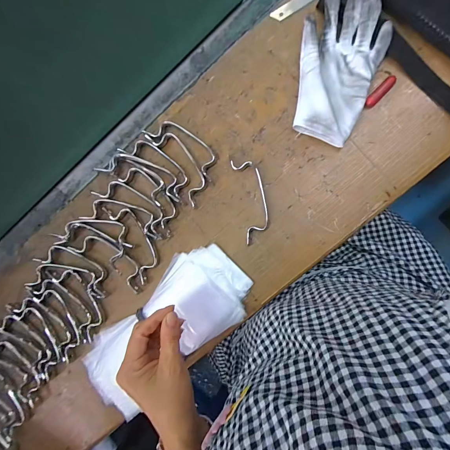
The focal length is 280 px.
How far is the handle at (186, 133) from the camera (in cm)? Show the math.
Opposite edges: (144, 131), (207, 170)
Physical size ~ 10.9 cm
Apparent size = sqrt((207 - 144)**2 + (170 - 131)**2) = 74 px
Depth = focal length * physical size / apparent size = 280 * 10.9 / 74 = 41.2 cm
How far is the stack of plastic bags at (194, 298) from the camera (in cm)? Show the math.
Opposite edges: (235, 262), (100, 397)
Physical size ~ 27.5 cm
Apparent size = sqrt((235 - 100)**2 + (397 - 262)**2) = 191 px
Depth = focal length * physical size / apparent size = 280 * 27.5 / 191 = 40.3 cm
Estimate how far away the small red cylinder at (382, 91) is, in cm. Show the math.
Opposite edges: (364, 107), (395, 76)
Physical size ~ 5.8 cm
Apparent size = sqrt((395 - 364)**2 + (107 - 76)**2) = 44 px
Depth = focal length * physical size / apparent size = 280 * 5.8 / 44 = 36.9 cm
